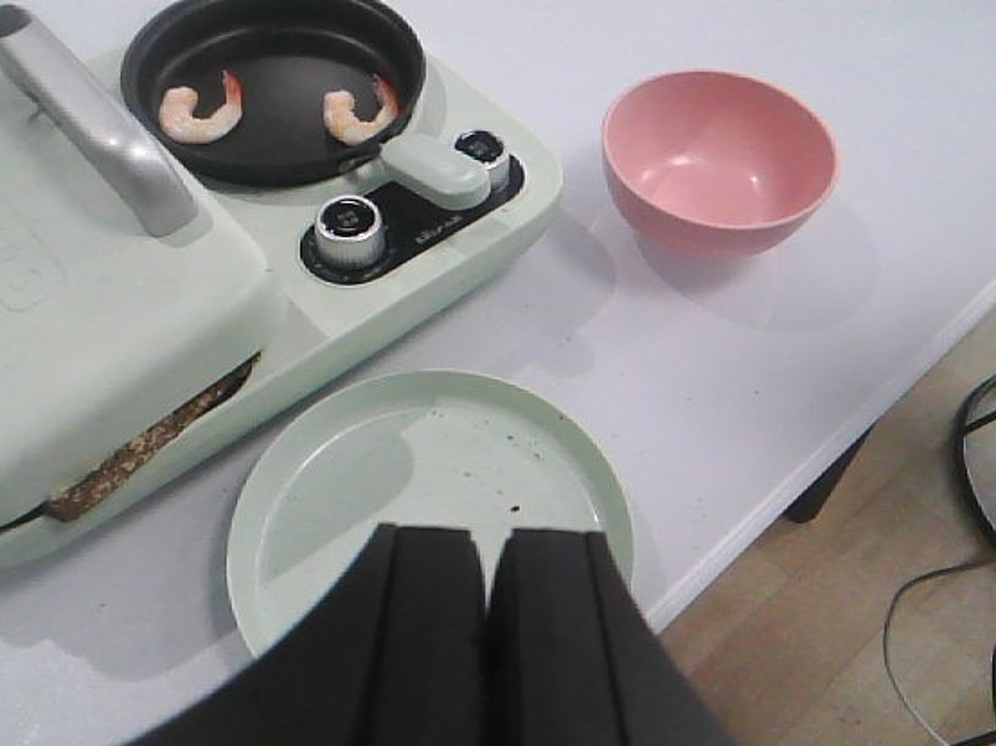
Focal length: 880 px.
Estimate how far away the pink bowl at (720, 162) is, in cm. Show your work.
True size ~ 13.7 cm
Edge pixels: (606, 174), (835, 153)
Size in pixels = sqrt((835 - 606)**2 + (174 - 153)**2) = 230 px
Distance from the camera = focal length * true size / size in pixels = 880 * 13.7 / 230 = 52.4 cm
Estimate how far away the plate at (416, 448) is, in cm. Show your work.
True size ~ 18.1 cm
Edge pixels: (231, 533), (605, 459)
Size in pixels = sqrt((605 - 231)**2 + (533 - 459)**2) = 381 px
Distance from the camera = focal length * true size / size in pixels = 880 * 18.1 / 381 = 41.8 cm
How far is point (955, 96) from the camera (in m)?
0.64
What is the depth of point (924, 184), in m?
0.58
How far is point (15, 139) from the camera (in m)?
0.40
